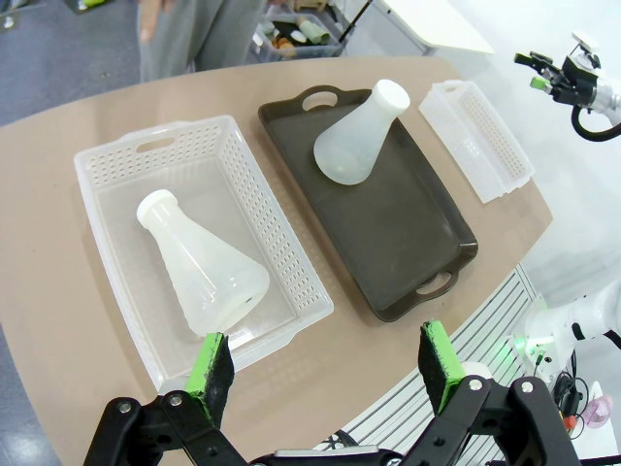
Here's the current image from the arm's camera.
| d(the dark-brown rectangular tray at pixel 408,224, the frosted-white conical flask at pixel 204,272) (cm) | 37.1 |
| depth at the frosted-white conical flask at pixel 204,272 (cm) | 34.4 |
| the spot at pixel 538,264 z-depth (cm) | 150.2 |
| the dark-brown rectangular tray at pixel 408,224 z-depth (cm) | 58.7 |
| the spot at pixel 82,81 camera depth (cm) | 138.3 |
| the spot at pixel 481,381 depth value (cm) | 9.1 |
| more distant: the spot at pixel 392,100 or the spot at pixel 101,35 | spot at pixel 101,35 |
